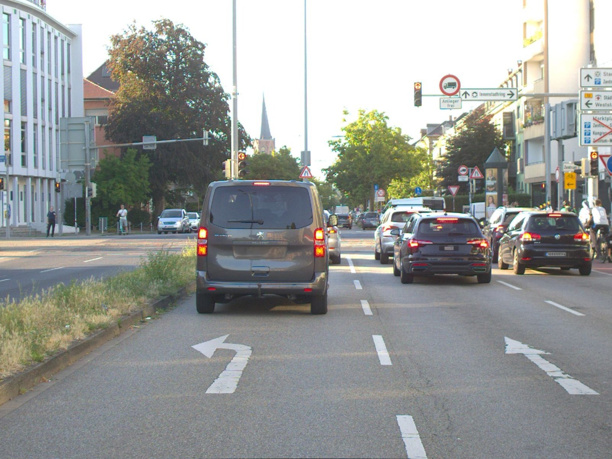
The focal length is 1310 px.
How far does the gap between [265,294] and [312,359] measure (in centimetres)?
467

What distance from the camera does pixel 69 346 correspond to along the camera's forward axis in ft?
41.6

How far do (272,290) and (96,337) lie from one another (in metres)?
3.93

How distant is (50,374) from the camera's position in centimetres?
1132

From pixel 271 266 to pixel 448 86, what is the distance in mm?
26701

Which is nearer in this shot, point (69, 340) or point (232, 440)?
point (232, 440)

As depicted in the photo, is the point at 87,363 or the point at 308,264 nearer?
the point at 87,363

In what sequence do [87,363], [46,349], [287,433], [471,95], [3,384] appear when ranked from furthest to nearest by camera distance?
[471,95]
[87,363]
[46,349]
[3,384]
[287,433]

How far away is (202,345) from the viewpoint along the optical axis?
14445 mm

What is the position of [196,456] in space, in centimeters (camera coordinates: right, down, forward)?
(-67, 139, 805)

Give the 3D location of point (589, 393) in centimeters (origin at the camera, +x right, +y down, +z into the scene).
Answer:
(233, 134, 1076)

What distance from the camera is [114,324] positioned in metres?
15.0

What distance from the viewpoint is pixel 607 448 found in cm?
842

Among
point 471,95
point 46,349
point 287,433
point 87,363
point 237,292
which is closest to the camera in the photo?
point 287,433

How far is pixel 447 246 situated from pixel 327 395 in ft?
48.4

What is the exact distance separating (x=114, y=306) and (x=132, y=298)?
140 cm

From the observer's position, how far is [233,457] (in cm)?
795

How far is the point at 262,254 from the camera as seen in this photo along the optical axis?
17.7m

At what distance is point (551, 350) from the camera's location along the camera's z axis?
14.1 m

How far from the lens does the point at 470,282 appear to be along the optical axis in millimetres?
26843

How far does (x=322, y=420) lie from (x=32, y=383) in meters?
2.67

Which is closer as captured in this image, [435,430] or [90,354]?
[435,430]

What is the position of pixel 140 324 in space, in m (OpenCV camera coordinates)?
(-2.05, 1.17, 16.32)
